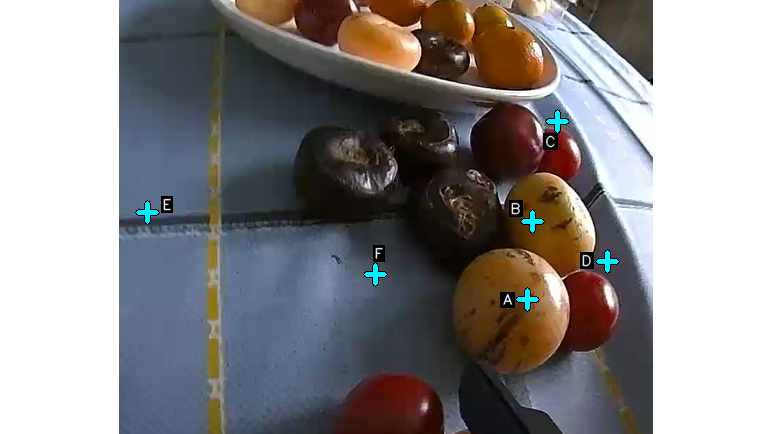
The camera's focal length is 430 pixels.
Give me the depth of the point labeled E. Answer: around 15.0 cm
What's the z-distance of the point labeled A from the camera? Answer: around 13.2 cm
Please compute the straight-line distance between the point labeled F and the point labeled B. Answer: around 6.8 cm
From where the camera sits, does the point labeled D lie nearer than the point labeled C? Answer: yes
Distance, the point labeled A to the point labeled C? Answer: around 21.3 cm
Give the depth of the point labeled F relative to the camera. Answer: around 16.3 cm
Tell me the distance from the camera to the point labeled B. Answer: around 16.8 cm
